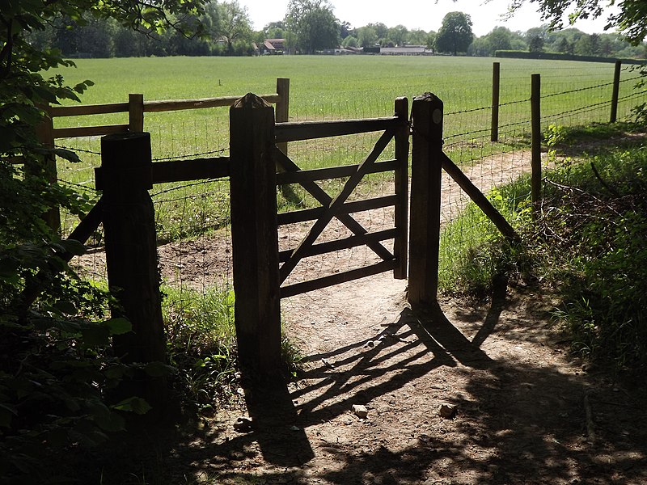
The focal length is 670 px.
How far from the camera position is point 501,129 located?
19.8m

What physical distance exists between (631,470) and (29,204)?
3.81 metres

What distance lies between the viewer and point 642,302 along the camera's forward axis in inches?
220

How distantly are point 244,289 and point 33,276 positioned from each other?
2.09 meters

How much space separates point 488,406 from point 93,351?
2.84m

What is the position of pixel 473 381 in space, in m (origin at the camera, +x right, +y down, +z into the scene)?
(1.21, 1.12, 5.42)

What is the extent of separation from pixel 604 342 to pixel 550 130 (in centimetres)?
369

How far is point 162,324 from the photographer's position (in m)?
4.48

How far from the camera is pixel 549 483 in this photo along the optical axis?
397 centimetres

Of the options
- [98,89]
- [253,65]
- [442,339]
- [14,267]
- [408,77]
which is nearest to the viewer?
[14,267]

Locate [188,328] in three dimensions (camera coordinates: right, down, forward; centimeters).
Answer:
(-107, 68, 534)

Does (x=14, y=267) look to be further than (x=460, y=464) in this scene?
No

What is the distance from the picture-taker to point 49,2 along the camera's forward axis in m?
4.35

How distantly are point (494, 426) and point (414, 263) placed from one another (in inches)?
91.8

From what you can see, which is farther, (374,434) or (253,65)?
(253,65)

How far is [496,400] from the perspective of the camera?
507 cm

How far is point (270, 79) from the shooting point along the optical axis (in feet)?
161

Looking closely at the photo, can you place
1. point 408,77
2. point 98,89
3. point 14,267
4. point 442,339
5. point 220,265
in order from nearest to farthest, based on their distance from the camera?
point 14,267
point 442,339
point 220,265
point 98,89
point 408,77

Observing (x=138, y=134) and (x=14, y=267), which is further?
(x=138, y=134)

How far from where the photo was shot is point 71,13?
496 centimetres

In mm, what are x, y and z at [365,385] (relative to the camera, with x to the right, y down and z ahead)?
(342, 1150, 5430)

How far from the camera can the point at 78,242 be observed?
9.93 feet

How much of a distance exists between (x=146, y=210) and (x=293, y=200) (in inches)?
278
